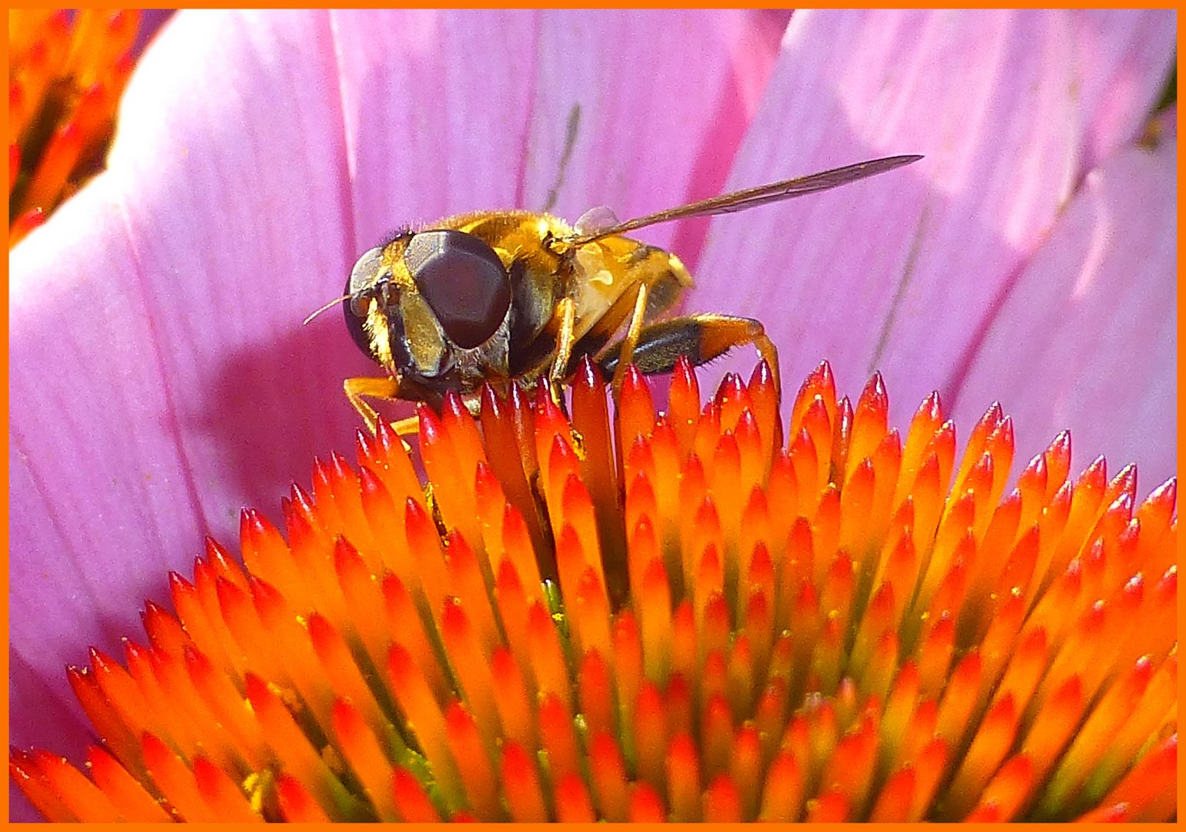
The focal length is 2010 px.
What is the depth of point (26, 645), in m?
0.048
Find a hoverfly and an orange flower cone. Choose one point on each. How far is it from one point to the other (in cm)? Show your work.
Hoverfly: at (542, 298), depth ≈ 4.6 cm
Orange flower cone: at (657, 628), depth ≈ 4.3 cm
Gap in the image plane ≈ 0.8 cm
Depth gap = 4.6 - 4.3 = 0.3 cm
Total distance = sqrt(gap in the image plane^2 + depth gap^2) = sqrt(0.8^2 + 0.3^2) = 0.9 cm
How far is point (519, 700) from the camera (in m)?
0.042
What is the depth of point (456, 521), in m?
0.046
